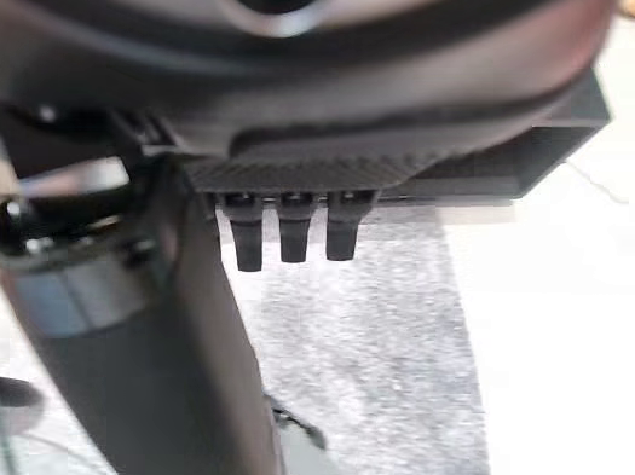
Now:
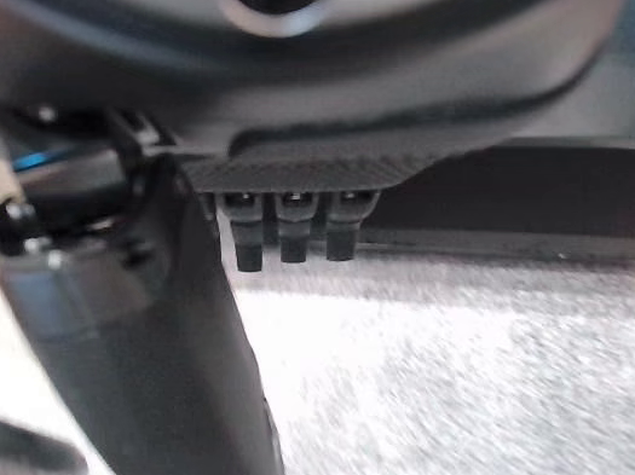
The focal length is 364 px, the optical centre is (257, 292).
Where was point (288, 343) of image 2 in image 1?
hidden
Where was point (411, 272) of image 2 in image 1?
hidden
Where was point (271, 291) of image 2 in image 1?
hidden
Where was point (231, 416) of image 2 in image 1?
on the gripper
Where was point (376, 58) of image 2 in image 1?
on the gripper
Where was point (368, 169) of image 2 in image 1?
on the gripper
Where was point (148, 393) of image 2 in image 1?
on the gripper
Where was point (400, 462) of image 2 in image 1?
[270, 356]
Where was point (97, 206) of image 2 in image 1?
on the gripper
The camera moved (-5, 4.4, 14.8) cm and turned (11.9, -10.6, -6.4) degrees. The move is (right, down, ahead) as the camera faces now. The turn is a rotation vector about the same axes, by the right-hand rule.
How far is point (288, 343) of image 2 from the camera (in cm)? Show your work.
Same point in image 1: hidden, so can't triangulate
Depth ≈ 50.4 cm
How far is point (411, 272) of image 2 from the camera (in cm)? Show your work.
Same point in image 1: hidden, so can't triangulate
Depth ≈ 52.7 cm
